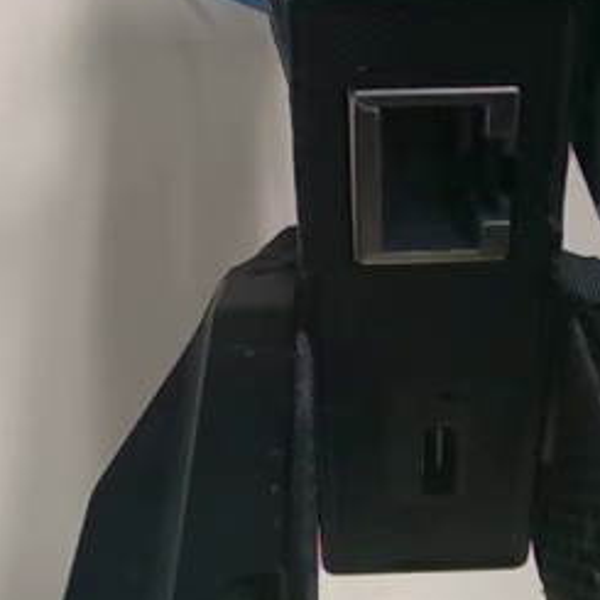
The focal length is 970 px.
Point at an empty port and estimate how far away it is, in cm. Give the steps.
Location: (432, 172)
Edge pixels: (433, 89), (433, 263)
Size in pixels = 263 - 89 = 174 px
Actual size ≈ 1.4 cm
Distance = focal length × actual size / size in pixels = 970 × 1.4 / 174 = 7.8 cm
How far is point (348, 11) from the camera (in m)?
0.074
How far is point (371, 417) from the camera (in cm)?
8.4
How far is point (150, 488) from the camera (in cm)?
6.4
